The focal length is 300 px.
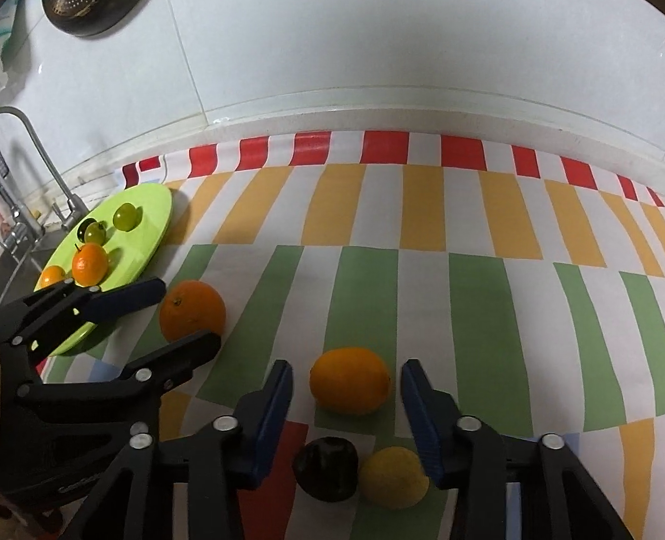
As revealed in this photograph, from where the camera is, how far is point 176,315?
14.3cm

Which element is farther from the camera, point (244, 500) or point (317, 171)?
point (317, 171)

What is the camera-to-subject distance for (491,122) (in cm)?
23.4

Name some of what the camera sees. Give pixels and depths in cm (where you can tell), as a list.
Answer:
- faucet (76, 204)
- yellow fruit (394, 477): 8.9 cm
- smaller orange fruit (349, 380): 11.4 cm
- dark fruit (325, 468): 9.5 cm

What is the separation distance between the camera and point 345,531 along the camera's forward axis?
0.091 metres

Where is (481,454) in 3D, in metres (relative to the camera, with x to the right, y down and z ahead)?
(0.037, 0.046, 0.057)

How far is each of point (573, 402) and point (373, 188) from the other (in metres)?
0.208

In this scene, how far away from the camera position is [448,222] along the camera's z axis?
199 mm

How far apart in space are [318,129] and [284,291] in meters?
0.186

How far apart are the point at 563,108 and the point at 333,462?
0.358 metres

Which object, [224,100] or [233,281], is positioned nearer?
[233,281]

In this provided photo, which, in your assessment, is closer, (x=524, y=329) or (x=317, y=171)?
(x=524, y=329)

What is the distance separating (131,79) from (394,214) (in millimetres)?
360

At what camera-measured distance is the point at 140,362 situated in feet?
0.341

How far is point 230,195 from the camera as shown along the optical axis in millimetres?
264

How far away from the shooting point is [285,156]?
0.287m

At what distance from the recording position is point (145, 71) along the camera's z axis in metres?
0.242

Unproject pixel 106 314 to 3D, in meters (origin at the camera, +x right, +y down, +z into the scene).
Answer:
(-0.130, 0.023, 0.133)
